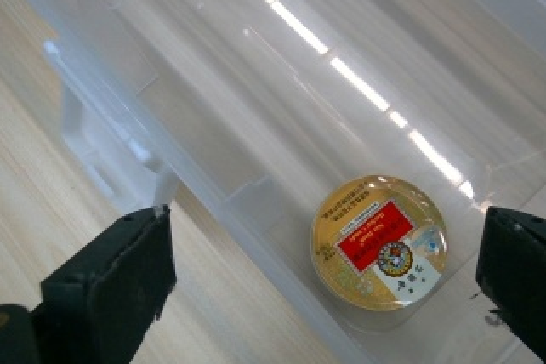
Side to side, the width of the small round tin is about 6.8 centimetres.
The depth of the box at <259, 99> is 23.3 centimetres.
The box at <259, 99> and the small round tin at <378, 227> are 11.0 centimetres apart.
